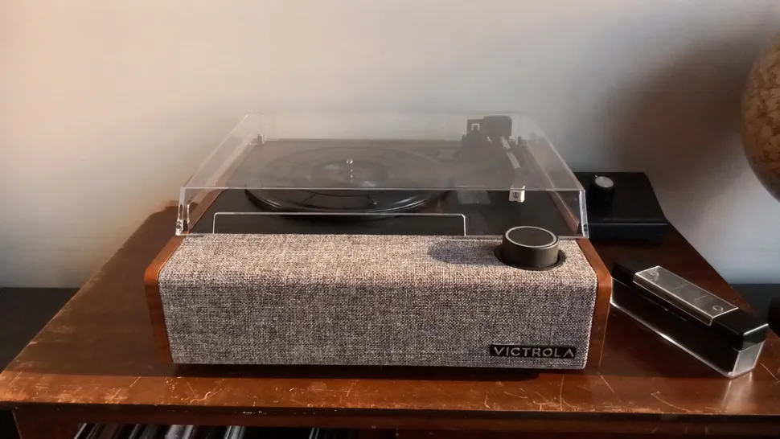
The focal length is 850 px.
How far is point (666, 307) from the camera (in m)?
0.76
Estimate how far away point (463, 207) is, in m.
0.76
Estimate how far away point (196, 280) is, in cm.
66.0
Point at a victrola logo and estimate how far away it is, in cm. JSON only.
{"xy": [532, 351], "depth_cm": 68.4}
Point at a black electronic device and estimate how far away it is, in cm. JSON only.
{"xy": [688, 317], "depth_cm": 73.6}
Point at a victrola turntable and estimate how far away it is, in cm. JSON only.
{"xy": [380, 246], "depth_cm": 70.6}
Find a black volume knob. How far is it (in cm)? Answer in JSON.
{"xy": [529, 248], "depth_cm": 66.5}
